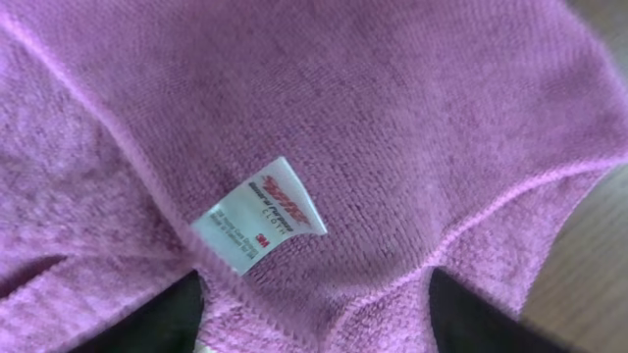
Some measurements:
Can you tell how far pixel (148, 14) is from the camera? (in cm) 9.7
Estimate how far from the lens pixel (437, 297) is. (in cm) 8.2
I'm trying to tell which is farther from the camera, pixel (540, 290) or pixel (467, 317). pixel (540, 290)
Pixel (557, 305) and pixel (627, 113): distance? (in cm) 8.2
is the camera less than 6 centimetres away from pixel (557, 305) no
